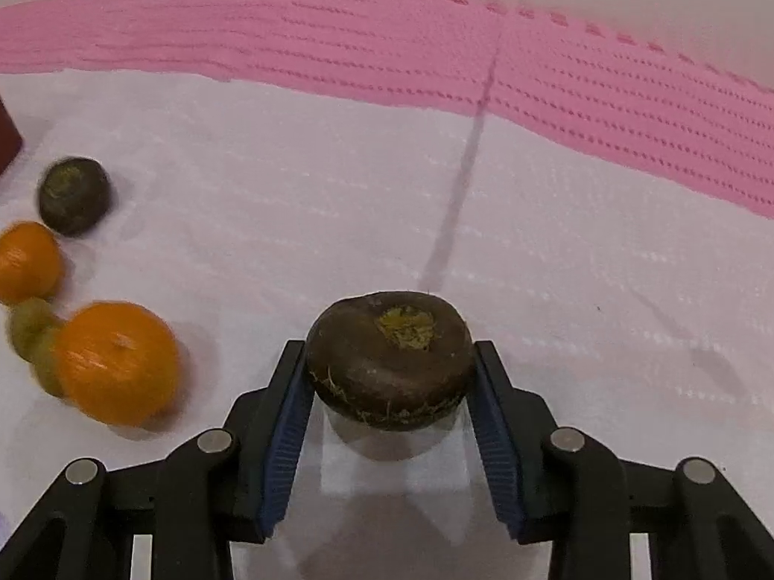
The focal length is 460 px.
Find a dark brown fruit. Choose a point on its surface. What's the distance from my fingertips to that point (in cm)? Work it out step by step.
Where the fingertips would meet: pixel (392, 363), depth ≈ 12.9 cm
Dark brown fruit: pixel (392, 369), depth ≈ 9.9 cm
Ahead = object depth - fingertip depth = 9.9 - 12.9 = -3.0 cm
Right of the fingertips ≈ 0.0 cm
Down from the fingertips ≈ -0.7 cm
Total distance = sqrt(ahead^2 + right^2 + down^2) = sqrt((-3.0)^2 + 0.0^2 + (-0.7)^2) = 3.1 cm
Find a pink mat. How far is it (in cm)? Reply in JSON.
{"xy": [615, 90], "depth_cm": 24.9}
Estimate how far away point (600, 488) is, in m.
0.062
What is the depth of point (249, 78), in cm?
24.6
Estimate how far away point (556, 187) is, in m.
0.198
